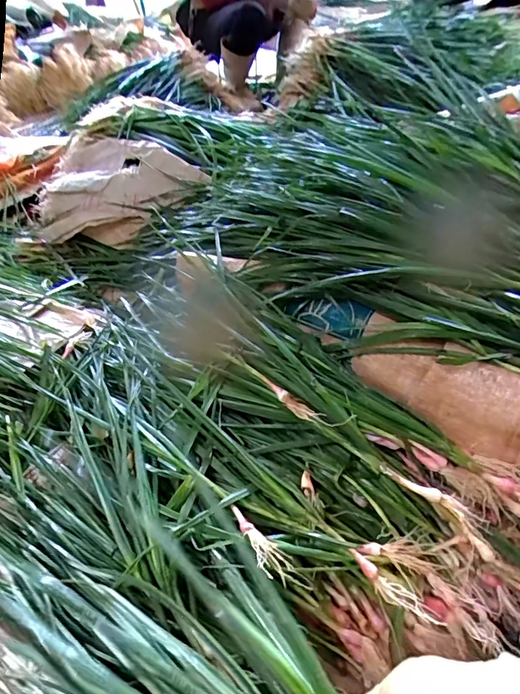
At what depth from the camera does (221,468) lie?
501mm

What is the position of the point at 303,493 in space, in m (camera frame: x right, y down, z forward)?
(0.045, 0.153, 0.466)

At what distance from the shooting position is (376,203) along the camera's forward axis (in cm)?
56.7

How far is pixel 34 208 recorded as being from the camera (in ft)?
3.622

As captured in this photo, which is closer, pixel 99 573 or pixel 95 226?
pixel 99 573

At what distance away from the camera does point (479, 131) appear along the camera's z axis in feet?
2.046

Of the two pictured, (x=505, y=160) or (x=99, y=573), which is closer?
(x=99, y=573)

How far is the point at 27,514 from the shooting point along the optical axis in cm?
50.8

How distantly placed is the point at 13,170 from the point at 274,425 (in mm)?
1074

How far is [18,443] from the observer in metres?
0.563

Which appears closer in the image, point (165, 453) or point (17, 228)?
point (165, 453)

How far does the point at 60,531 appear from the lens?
1.629 ft

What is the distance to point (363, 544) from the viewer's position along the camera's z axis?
1.413ft

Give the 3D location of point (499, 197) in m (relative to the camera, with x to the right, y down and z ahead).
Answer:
(0.307, -0.191, 0.570)

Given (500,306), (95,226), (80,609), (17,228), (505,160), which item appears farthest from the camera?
(17,228)

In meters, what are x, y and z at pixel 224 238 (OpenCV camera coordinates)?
(-0.054, -0.165, 0.676)

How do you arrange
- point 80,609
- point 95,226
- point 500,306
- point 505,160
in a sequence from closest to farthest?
point 80,609 < point 500,306 < point 505,160 < point 95,226

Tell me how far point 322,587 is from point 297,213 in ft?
1.458

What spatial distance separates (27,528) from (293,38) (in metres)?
1.984

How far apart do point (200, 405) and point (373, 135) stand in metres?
0.481

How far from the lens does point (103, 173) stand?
0.989 m

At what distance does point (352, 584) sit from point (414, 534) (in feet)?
0.263

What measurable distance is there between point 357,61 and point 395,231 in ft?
4.061
